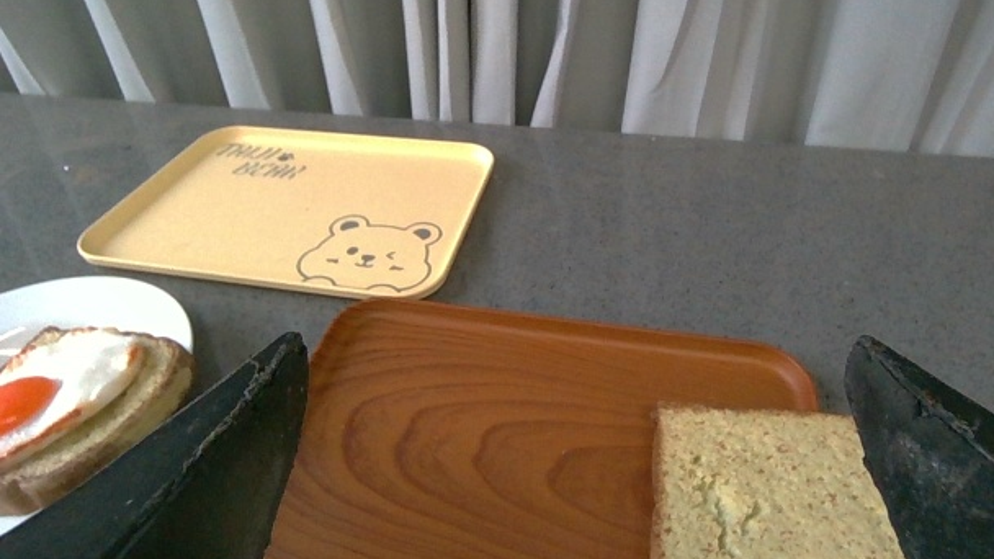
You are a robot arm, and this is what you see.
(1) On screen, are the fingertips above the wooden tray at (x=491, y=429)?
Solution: yes
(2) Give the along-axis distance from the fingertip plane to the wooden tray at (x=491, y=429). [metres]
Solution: 0.185 m
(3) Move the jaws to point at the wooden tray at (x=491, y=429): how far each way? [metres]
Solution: 0.027 m left, 0.229 m down
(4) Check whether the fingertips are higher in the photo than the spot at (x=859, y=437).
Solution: yes
